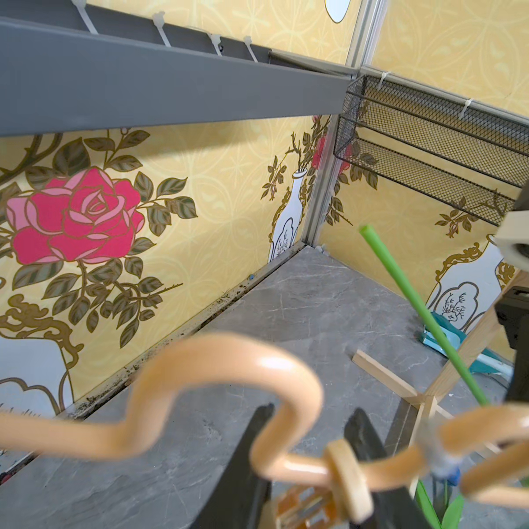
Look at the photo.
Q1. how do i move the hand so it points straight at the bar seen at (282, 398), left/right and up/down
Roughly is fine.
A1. 0 cm left, 4 cm up

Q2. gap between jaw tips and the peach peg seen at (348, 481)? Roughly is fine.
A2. 3 cm

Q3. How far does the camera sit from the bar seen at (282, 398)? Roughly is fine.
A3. 6 cm

